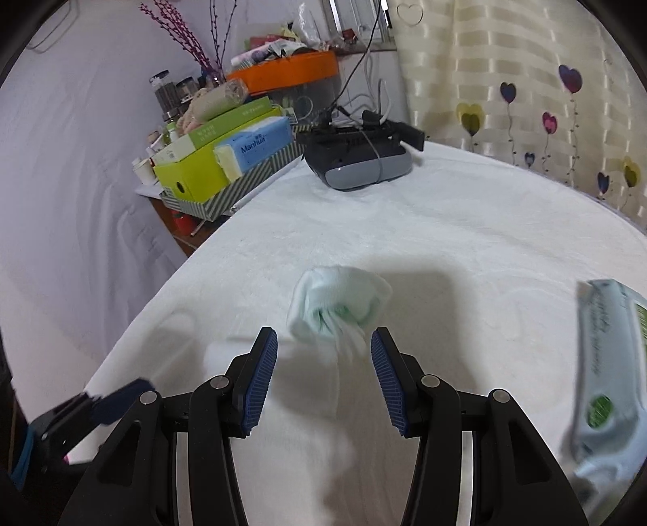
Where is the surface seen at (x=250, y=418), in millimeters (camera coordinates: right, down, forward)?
(-24, 48, 69)

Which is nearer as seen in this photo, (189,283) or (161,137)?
(189,283)

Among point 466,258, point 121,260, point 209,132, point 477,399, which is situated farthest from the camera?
point 121,260

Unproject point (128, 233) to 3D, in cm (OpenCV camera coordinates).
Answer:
(-77.9, -15.1, 77.1)

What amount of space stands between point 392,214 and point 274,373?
202 millimetres

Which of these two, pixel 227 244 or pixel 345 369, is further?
pixel 227 244

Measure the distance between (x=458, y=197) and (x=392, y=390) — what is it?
0.876 ft

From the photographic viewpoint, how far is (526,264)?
181 mm

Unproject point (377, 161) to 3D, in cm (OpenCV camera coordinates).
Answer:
(6.9, -13.7, 28.5)

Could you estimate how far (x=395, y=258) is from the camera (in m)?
0.22

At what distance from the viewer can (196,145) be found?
34.9cm

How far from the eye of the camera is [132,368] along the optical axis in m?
0.19

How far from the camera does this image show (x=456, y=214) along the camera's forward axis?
0.24 m

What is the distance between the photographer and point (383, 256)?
22.7cm

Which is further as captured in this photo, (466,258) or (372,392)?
(466,258)

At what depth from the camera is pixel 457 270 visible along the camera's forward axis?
7.78 inches

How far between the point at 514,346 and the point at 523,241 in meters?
0.12

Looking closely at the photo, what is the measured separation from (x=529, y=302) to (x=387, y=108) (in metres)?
0.57

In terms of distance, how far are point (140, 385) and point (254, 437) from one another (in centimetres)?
8.9

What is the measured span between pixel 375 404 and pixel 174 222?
40.14 inches

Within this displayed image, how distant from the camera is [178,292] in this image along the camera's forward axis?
25.5 cm

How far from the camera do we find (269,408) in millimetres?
155

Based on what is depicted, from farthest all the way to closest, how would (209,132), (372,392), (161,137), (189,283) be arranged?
(161,137), (209,132), (189,283), (372,392)
